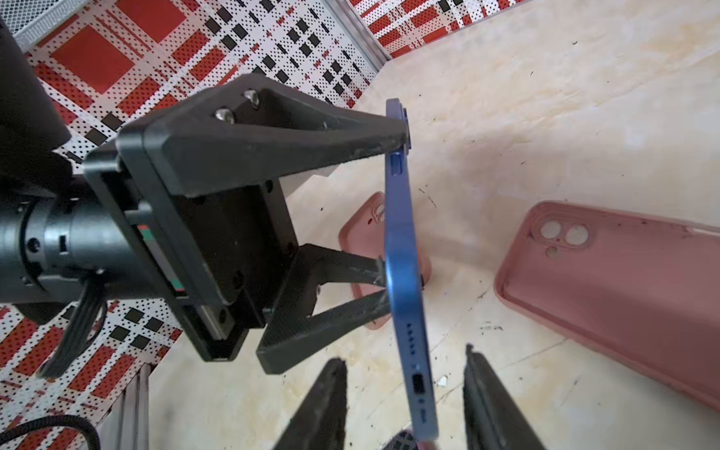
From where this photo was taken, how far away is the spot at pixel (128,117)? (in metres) 0.577 m
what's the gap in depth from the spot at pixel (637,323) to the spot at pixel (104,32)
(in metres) 0.395 m
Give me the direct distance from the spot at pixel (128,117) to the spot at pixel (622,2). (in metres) 0.704 m
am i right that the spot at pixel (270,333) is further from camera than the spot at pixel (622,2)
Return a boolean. false
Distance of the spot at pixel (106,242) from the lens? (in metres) 0.142 m
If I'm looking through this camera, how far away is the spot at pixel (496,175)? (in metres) 0.275 m
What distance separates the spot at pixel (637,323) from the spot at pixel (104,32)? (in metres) 0.740 m
